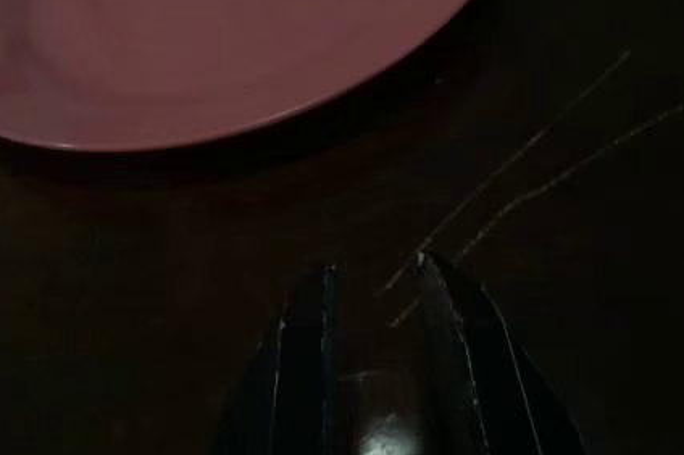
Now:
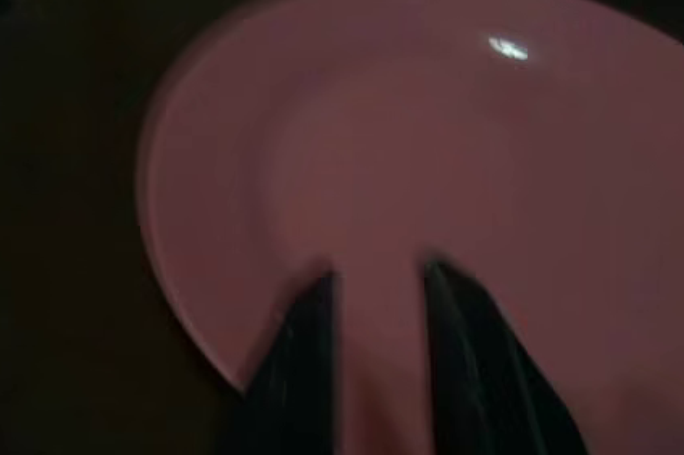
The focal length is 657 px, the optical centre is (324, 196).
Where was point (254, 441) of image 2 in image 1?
on the gripper
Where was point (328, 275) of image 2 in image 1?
on the gripper
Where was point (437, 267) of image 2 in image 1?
on the gripper
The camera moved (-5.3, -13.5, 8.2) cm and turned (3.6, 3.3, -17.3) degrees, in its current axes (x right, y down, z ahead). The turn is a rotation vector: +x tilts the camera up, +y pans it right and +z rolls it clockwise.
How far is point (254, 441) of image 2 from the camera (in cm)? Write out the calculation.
Same point in image 1: it moves with the camera, so can't triangulate
Depth by eye ≈ 7.3 cm
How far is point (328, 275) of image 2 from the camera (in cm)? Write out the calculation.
Same point in image 1: it moves with the camera, so can't triangulate
Depth by eye ≈ 10.4 cm
